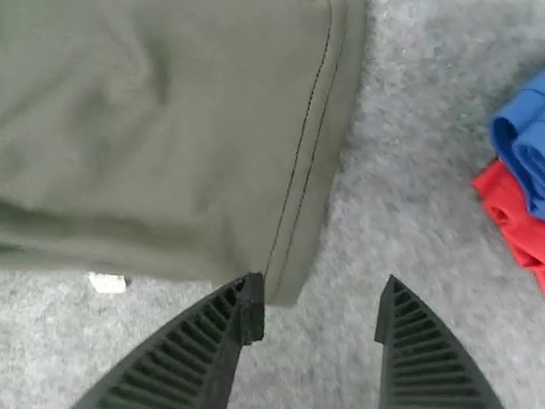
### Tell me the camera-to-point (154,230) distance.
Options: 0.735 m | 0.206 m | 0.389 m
0.206 m

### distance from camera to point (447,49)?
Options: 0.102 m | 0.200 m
0.200 m

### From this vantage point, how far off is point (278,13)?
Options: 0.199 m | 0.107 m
0.199 m

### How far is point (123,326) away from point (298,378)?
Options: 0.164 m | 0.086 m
0.086 m

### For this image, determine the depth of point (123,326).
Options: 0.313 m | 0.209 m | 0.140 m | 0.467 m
0.209 m

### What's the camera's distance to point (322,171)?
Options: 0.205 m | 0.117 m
0.205 m

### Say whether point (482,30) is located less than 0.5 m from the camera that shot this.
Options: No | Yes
Yes

